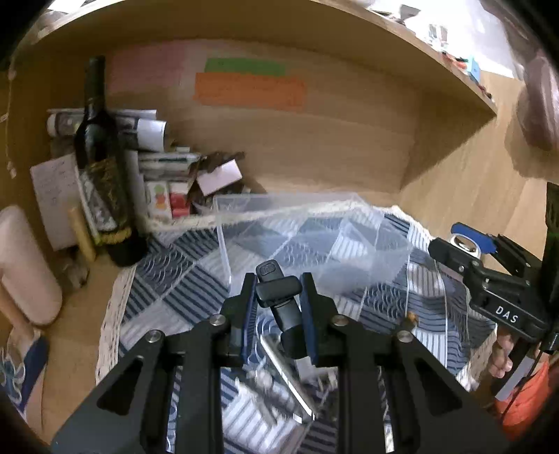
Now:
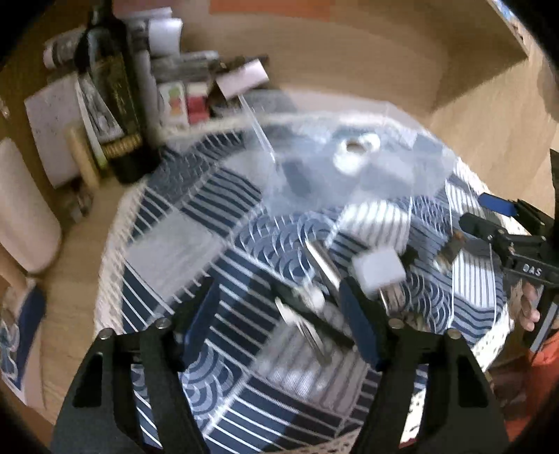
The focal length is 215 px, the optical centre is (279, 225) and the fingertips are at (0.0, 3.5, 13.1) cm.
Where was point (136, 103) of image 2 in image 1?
[126, 196]
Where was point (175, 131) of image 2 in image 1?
[160, 224]
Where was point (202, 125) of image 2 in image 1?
[183, 220]
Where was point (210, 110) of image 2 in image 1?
[191, 205]
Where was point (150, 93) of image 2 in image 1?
[138, 187]
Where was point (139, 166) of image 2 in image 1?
[129, 253]
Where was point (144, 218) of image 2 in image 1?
[133, 302]
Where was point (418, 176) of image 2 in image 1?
[377, 262]
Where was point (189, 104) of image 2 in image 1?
[172, 200]
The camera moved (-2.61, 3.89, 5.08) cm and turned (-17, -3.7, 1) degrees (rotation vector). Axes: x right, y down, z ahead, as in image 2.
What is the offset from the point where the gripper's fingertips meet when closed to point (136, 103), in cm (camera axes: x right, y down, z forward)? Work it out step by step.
In image 1: (126, 196)
Lens distortion: too large to triangulate
Depth by eye ≈ 17.0 cm
Right of the camera ≈ -15.9 cm
Down from the camera ≈ -13.6 cm
From the fingertips = (right, down, depth) − fingertips = (-15.9, -13.6, 17.0) − (0.0, 3.5, 13.1) = (-15.9, -17.1, 3.9) cm
Would closing now pinch that exact spot? no
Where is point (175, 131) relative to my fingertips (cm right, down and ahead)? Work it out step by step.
In image 1: (160, 224)
Lens distortion: too large to triangulate
Depth by eye ≈ 24.5 cm
Right of the camera ≈ -14.0 cm
Down from the camera ≈ -12.6 cm
From the fingertips = (right, down, depth) − fingertips = (-14.0, -12.6, 24.5) − (0.0, 3.5, 13.1) = (-14.0, -16.1, 11.4) cm
Would closing now pinch that exact spot? no
